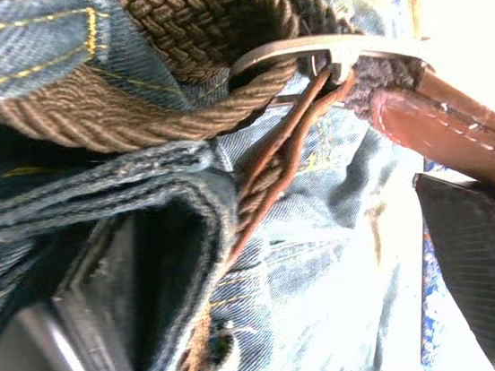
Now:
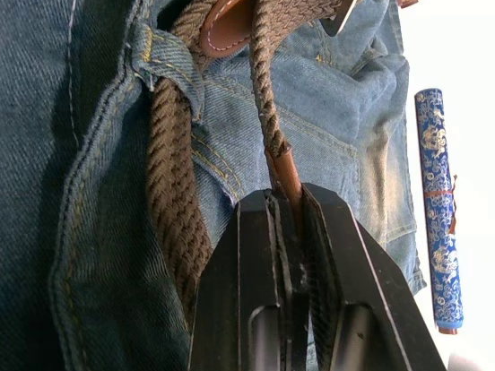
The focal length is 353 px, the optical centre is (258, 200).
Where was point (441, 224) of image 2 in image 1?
hidden
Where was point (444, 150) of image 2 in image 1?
hidden
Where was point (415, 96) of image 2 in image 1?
hidden
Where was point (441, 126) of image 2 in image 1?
hidden
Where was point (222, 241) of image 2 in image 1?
on the gripper
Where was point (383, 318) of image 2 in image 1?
on the gripper
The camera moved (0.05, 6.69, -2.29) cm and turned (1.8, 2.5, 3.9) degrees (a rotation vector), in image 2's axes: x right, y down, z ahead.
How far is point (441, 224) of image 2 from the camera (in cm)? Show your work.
Match in image 1: hidden, so can't triangulate
Depth ≈ 56.5 cm
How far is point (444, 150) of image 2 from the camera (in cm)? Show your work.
Match in image 1: hidden, so can't triangulate
Depth ≈ 57.9 cm
